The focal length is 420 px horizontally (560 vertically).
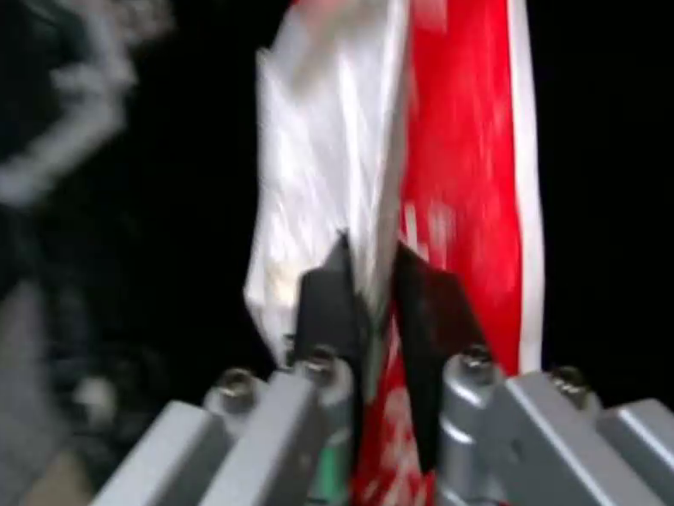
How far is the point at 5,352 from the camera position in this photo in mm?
472

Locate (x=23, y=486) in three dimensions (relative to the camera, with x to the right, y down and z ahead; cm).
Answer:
(-41.5, 23.3, 54.2)

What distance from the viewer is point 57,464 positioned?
54.9 cm

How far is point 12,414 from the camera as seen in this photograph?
0.501m

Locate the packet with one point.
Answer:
(454,129)

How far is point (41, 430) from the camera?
1.748 ft

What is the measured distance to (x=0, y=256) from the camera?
42.6cm

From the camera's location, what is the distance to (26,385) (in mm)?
500

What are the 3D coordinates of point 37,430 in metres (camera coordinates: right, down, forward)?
(-0.386, 0.172, 0.528)

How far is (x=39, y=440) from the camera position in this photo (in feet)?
1.755

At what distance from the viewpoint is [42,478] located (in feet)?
1.794
